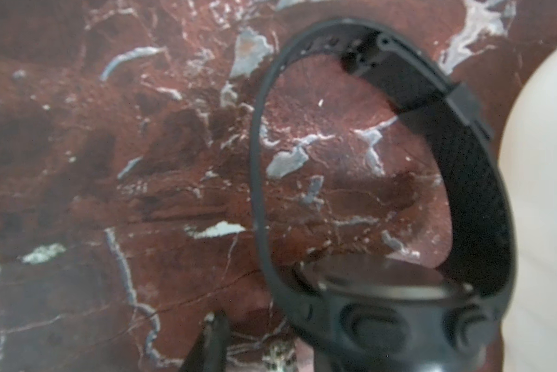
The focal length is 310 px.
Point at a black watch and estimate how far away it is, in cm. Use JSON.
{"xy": [406, 319], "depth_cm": 6.0}
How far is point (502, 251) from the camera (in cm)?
7.6
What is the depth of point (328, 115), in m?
0.094
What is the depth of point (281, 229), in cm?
9.6
